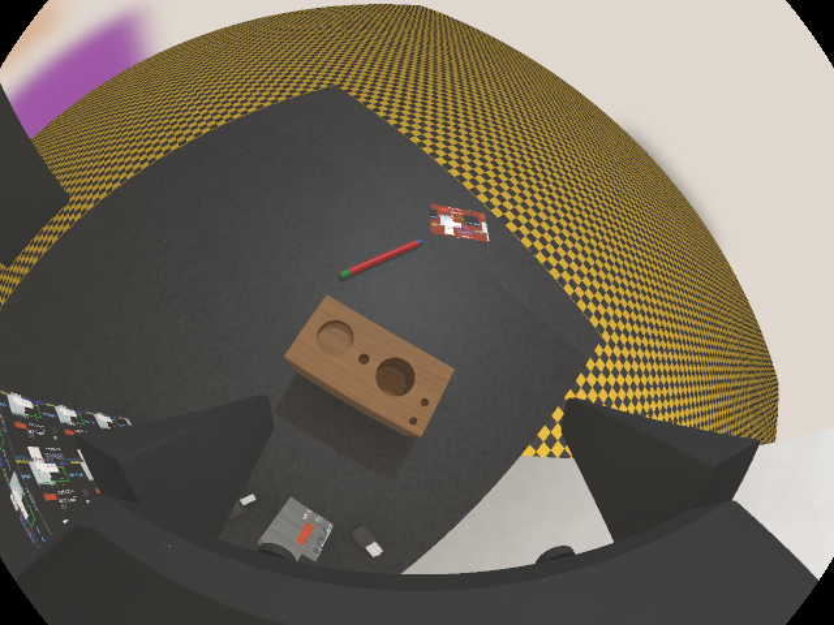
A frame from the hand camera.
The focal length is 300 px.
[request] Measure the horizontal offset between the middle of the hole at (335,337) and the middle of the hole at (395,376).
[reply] 5.9cm
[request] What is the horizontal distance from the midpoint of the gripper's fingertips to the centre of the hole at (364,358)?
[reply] 5.4cm
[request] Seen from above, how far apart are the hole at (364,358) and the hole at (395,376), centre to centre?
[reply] 2.9cm
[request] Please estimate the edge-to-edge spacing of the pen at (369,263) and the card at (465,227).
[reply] 2.0cm
